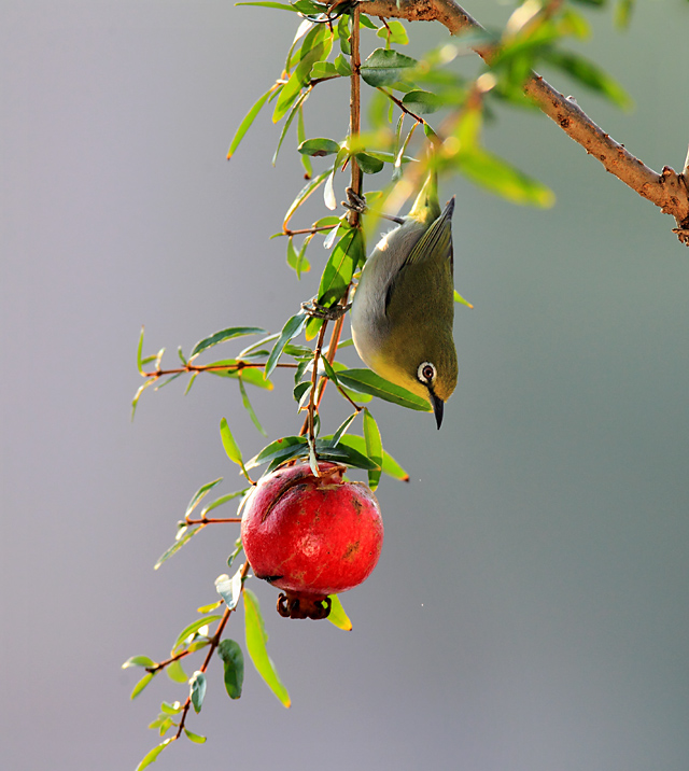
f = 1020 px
### how far between the thin twig at (211, 648) and the bird at (411, 304)
Options: 31 cm | 18 cm
18 cm

### To grasp the red pomegranate, what opening width is needed?
Options: 3 cm | 5 cm | 2 cm | 9 cm
5 cm

### Teleop here, how wide is the bird at (411, 304) so I can set the jaws?
Options: 4 cm | 2 cm | 3 cm
4 cm

### If you measured the green leaf at (261, 647) with a tape, what would you get along its longest side?
Options: 5 cm | 8 cm
5 cm

### Before I go further, how long is the bird at (411, 304)?
Options: 21 cm | 6 cm | 11 cm | 3 cm
11 cm

### how long is the thing, the thin twig at (211, 648)
Options: 7 cm | 22 cm | 13 cm
7 cm

